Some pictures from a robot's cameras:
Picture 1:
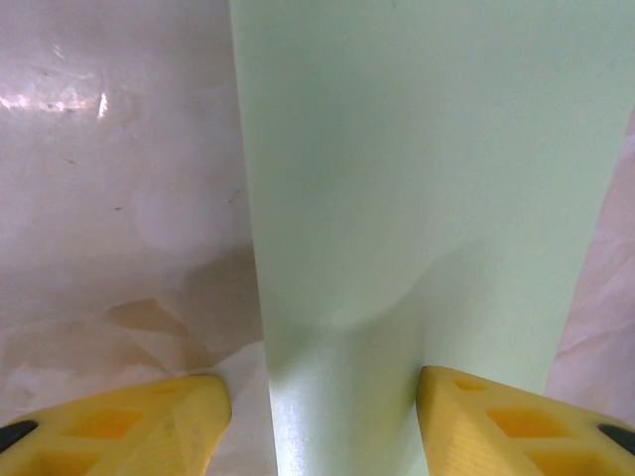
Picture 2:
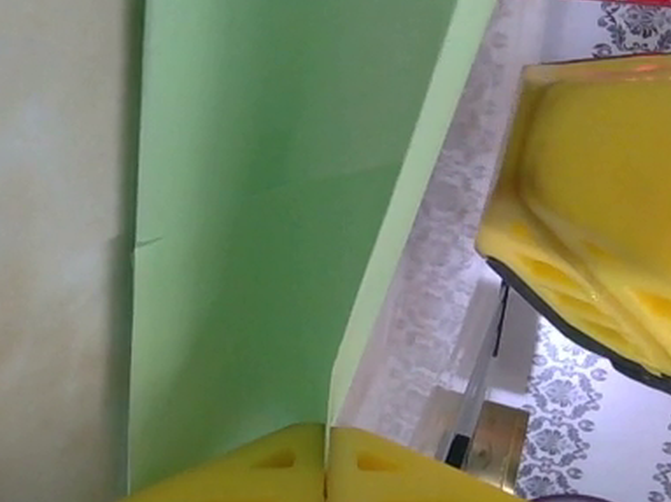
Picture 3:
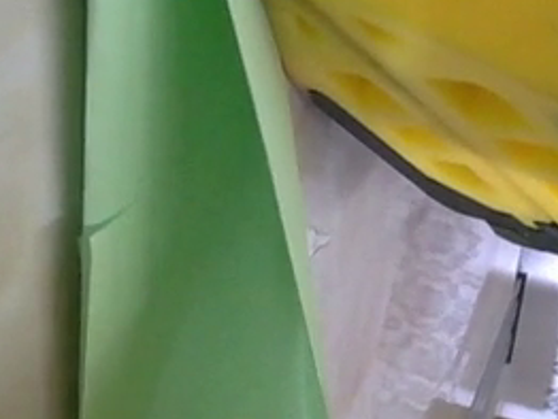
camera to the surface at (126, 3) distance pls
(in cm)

7.2

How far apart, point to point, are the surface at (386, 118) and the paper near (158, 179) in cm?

3.8

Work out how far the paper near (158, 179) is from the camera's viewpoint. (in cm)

8.5

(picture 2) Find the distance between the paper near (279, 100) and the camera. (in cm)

7.1

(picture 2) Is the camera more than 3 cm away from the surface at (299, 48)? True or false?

true

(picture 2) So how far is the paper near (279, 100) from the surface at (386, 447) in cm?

4.3

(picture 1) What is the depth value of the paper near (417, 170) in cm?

7.6

